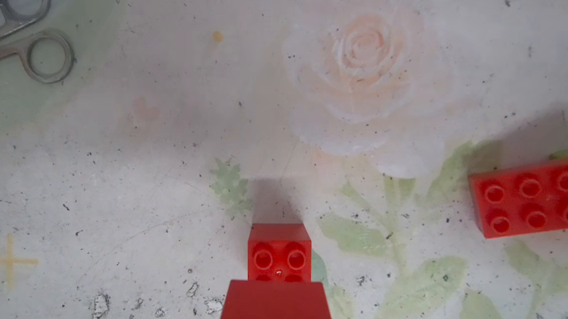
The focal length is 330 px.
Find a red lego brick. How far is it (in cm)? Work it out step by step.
Position in the image: (562, 193)
Edges: (543, 162), (555, 229)
Apparent span = √((555 − 543)² + (229 − 162)²) = 68 px
True span ≈ 3.4 cm
Distance from the camera = focal length × true span ÷ apparent span = 330 × 3.4 ÷ 68 = 16.5 cm
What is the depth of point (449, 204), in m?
0.204
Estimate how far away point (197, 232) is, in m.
0.203
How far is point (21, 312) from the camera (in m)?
0.203
